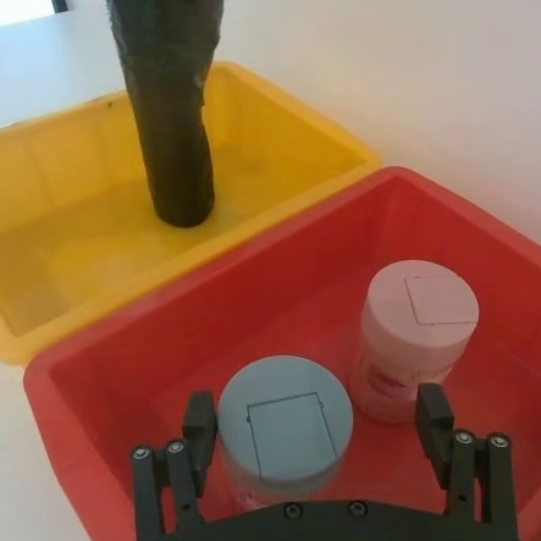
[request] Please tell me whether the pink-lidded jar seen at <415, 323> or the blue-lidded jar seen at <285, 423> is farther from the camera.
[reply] Comparing how far the pink-lidded jar seen at <415, 323> and the blue-lidded jar seen at <285, 423> are from the camera, the farther is the pink-lidded jar.
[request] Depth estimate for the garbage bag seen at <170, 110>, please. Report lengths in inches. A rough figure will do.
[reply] The garbage bag seen at <170, 110> is at a depth of 11 in.
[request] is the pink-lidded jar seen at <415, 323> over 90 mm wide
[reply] no
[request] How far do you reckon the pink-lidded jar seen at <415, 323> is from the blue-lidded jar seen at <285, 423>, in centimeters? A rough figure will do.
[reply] distance from the pink-lidded jar seen at <415, 323> to the blue-lidded jar seen at <285, 423> is roughly 7 cm
